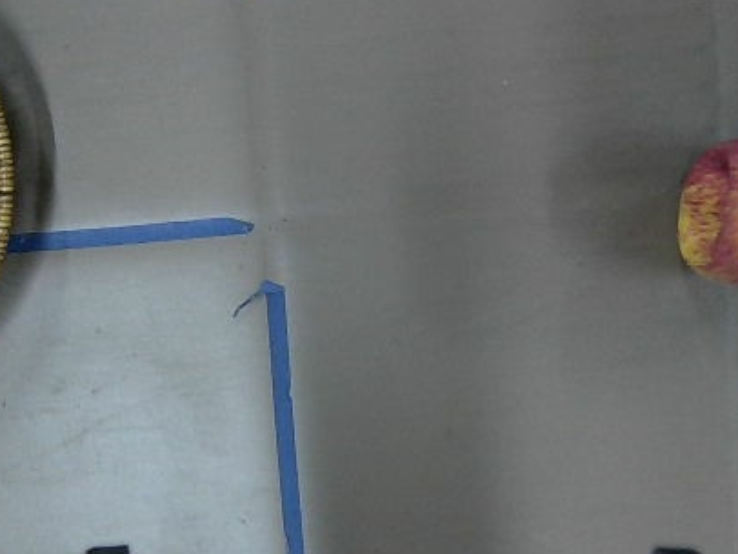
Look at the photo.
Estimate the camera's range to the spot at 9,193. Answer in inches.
15.3 inches
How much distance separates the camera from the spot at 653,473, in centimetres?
45.5 centimetres
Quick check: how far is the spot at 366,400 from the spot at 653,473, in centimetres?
15.6 centimetres
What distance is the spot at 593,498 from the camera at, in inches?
17.8 inches
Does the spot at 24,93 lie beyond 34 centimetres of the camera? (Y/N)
Y
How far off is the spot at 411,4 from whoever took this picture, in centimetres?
43.5 centimetres
